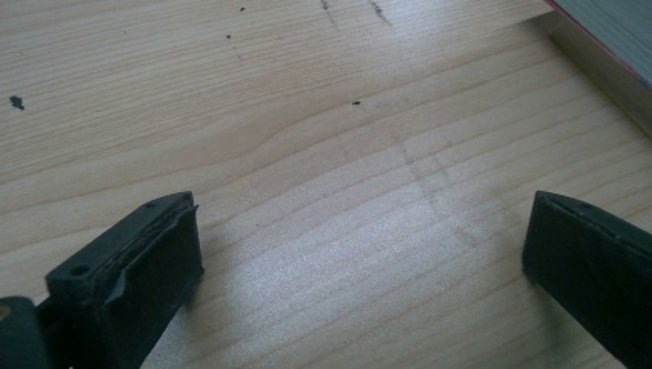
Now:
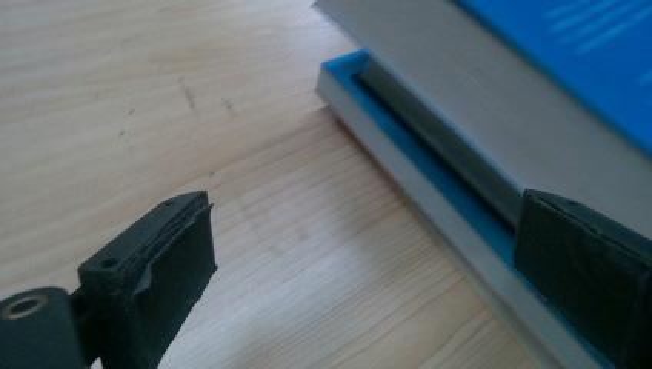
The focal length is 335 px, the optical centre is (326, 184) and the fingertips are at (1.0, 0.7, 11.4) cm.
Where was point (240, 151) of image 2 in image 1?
[399, 74]
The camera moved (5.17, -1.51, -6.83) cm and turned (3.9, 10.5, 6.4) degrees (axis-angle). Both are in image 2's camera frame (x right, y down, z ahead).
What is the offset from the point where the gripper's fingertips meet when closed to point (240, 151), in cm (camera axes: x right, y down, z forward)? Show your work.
In image 1: (399, 74)
Lens distortion: small
Corrected for the turn = (399, 74) rotated by (-3.9, -10.5, -6.4) degrees = (325, 97)
Shift in x = 325 - 240 = 85 px
Pixels from centre = 325 - 326 = -1 px
Depth = (focal length * move right - pixels from centre * move ahead) / shift = (335 * 5.17 - (-1) * (-6.83)) / 85 = (1731.95 - 6.83) / 85 = 1725.12 / 85 = 20.3 cm
Right of the camera = (x - centre x) * depth / focal length = (240 - 326) * 20.3 / 335 = -5.2 cm
Down from the camera = (y - centre y) * depth / focal length = (151 - 184) * 20.3 / 335 = -2.0 cm
Offset = (right, down, depth) - fingertips = (-5.2, -2.0, 20.3) - (1.0, 0.7, 11.4) = (-6.2, -2.7, 8.9) cm
Between the fingers? no
